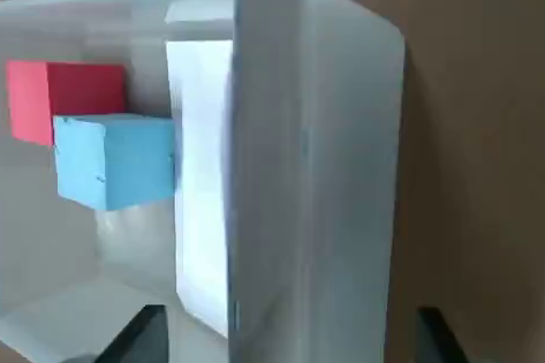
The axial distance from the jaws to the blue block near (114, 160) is 14.2 cm.
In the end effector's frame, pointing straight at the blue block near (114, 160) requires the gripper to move up.
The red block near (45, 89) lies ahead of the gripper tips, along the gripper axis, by 16.8 cm.
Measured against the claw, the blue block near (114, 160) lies left.
